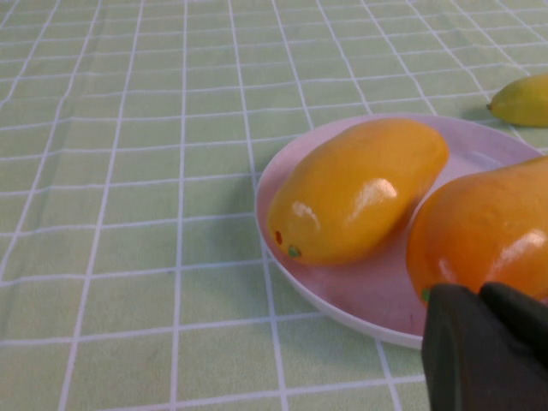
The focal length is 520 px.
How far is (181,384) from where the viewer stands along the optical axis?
0.768 feet

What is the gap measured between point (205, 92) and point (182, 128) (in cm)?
5.5

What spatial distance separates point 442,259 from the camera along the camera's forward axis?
0.221 metres

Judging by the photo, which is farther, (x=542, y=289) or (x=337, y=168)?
(x=337, y=168)

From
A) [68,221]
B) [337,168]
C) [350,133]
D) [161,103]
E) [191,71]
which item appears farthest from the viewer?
[191,71]

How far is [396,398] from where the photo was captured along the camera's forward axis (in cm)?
22.8

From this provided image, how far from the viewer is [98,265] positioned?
0.288 meters

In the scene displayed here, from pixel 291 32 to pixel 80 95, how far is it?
21.0cm

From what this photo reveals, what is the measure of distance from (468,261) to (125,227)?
0.194 m

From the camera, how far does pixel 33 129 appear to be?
1.280 feet

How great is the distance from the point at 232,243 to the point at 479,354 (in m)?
0.225

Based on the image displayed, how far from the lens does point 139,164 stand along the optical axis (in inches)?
14.02

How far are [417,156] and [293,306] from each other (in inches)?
4.06

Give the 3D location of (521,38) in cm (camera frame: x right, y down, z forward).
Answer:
(23.5, -16.9, 49.3)

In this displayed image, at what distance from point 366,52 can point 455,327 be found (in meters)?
0.424

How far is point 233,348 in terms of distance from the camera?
248mm

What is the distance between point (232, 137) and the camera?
37.9 centimetres

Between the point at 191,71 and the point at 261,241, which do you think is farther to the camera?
the point at 191,71

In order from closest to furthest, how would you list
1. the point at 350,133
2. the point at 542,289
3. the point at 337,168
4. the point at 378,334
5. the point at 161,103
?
the point at 542,289
the point at 378,334
the point at 337,168
the point at 350,133
the point at 161,103

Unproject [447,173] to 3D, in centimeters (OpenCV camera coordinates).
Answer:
(11.4, -2.8, 33.8)

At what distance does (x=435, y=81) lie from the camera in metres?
0.433

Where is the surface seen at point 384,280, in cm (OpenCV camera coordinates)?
(5.9, 3.3, 27.3)

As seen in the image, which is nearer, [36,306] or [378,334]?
[378,334]
